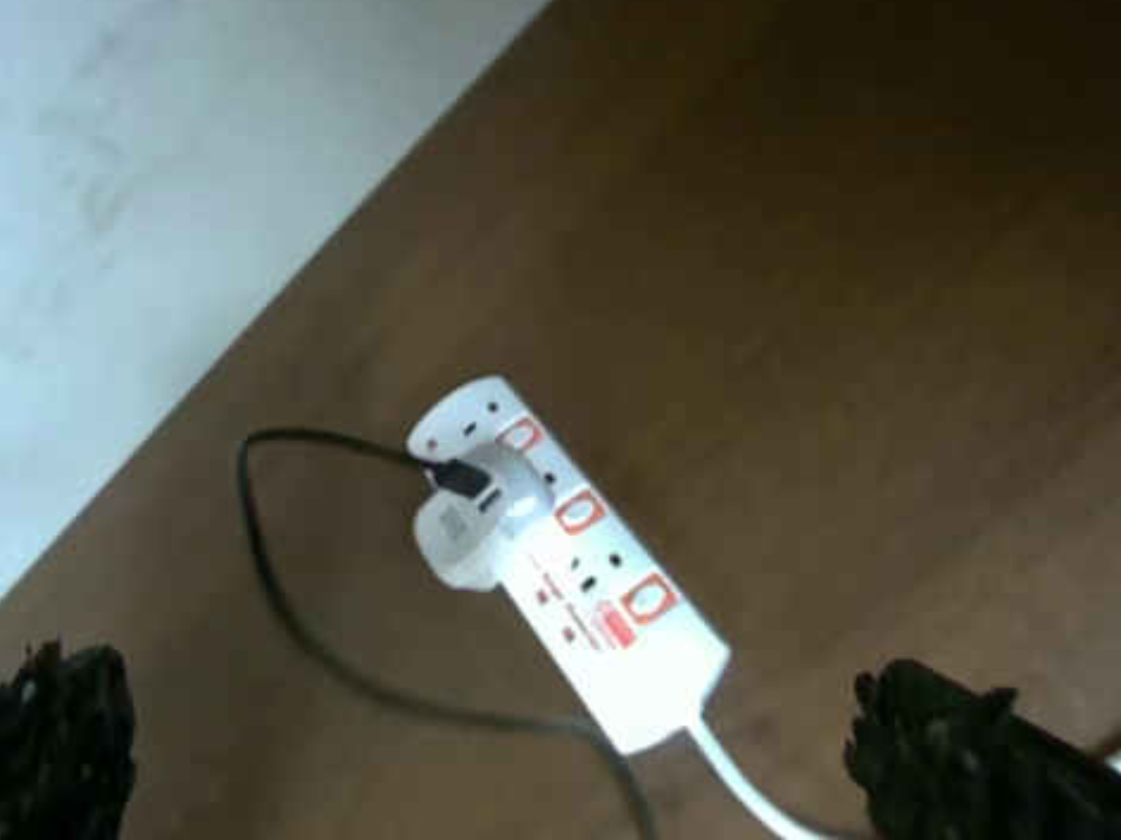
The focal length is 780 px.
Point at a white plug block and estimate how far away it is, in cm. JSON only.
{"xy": [639, 650], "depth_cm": 34.4}
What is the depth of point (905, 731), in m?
0.087
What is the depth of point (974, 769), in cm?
7.5
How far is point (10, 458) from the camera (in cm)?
52.5
